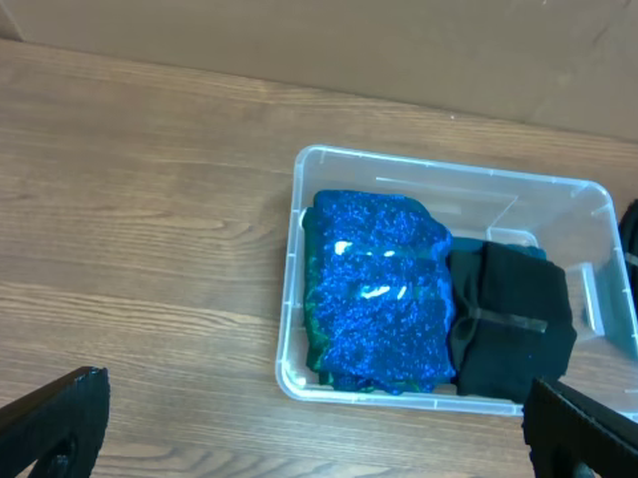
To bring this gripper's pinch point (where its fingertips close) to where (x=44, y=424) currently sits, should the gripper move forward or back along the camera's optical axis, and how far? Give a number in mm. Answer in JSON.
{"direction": "back", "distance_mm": 21}

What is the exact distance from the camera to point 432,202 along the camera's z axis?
1.892ft

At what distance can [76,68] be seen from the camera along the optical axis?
65.4 centimetres

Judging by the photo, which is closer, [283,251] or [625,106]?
[283,251]

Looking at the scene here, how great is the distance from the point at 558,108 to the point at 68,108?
760 millimetres

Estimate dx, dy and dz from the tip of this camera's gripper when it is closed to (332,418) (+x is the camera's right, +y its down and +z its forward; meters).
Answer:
(0.019, 0.184, 0.425)

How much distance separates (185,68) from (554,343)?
2.091 feet

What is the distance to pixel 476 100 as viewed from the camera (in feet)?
2.283

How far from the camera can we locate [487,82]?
66.2cm

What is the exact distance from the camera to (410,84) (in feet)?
2.221

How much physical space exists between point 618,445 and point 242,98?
2.223 ft

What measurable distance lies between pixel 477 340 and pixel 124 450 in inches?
16.05

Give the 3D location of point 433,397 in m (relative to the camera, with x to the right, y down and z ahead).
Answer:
(0.117, 0.161, 0.437)

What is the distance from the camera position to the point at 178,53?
65.5 centimetres

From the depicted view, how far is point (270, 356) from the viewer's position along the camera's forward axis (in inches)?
21.15

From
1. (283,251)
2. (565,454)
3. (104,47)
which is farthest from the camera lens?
(104,47)

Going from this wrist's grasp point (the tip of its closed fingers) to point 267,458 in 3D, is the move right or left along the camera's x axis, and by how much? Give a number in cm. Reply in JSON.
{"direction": "left", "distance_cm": 5.7}

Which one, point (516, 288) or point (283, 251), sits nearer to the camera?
point (516, 288)

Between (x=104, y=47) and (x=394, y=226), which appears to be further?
(x=104, y=47)

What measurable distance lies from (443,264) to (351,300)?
4.54 inches

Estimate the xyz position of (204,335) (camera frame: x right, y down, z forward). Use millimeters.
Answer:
(-143, 120, 536)

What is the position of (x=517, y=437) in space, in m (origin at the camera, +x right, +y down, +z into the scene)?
(0.250, 0.250, 0.540)

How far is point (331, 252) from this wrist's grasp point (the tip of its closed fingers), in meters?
0.363

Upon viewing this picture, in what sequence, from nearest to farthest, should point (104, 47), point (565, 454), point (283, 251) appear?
point (565, 454), point (283, 251), point (104, 47)

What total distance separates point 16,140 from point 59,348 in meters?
0.307

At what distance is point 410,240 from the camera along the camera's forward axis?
47.6 cm

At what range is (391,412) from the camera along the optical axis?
53.2 centimetres
